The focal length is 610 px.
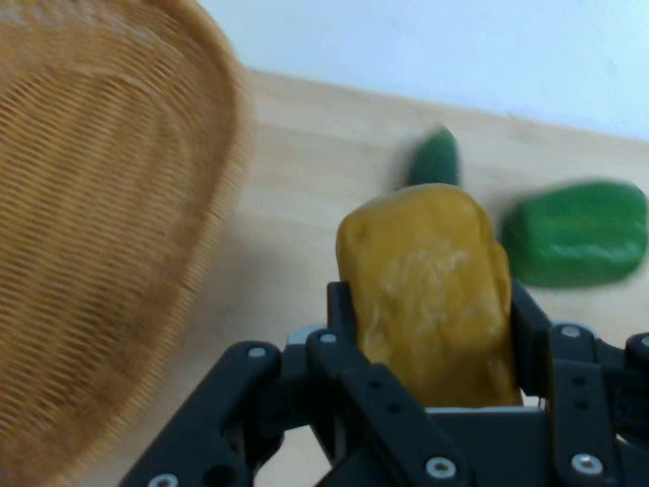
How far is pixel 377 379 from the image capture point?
120 millimetres

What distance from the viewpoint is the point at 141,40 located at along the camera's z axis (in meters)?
0.419

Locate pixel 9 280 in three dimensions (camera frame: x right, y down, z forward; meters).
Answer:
(-0.195, 0.023, 0.382)

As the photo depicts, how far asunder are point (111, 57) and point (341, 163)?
6.98 inches

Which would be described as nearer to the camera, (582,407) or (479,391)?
(582,407)

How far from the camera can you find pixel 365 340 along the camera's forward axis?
0.549ft

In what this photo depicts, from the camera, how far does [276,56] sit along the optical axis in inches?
19.34

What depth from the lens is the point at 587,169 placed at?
0.474m

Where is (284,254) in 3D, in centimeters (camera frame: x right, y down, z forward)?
(-2.9, 0.8, 42.8)

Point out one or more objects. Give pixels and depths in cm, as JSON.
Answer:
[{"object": "green pepper", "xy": [578, 232], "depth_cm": 39.2}, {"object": "wooden cutting board", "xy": [294, 203], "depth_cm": 44.4}, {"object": "wicker basket", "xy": [101, 222], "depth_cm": 40.0}, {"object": "yellow-brown potato", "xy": [431, 284], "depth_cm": 16.9}, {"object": "long dark cucumber", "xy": [437, 156], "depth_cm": 44.5}]

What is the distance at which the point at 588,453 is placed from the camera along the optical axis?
97mm

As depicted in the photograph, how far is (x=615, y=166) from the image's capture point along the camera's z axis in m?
0.477

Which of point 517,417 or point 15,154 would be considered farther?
point 15,154

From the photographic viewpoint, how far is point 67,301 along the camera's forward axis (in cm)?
37.9

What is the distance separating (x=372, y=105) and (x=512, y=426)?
0.396 meters

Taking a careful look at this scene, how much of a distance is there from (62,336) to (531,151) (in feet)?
1.173

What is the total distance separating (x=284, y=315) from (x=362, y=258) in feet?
0.794

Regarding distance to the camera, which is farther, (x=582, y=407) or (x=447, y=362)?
(x=447, y=362)
